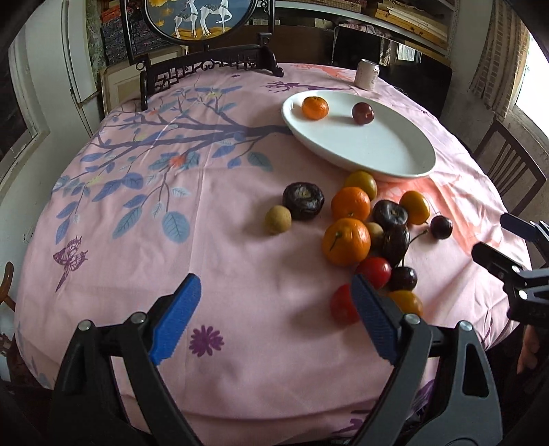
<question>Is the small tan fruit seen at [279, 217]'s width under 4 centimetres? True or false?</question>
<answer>True</answer>
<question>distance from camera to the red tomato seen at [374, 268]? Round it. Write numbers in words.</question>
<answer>Fifteen centimetres</answer>
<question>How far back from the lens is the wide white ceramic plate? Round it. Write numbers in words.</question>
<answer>Twenty-nine centimetres</answer>
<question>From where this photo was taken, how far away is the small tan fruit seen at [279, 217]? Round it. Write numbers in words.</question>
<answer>Eighteen centimetres</answer>
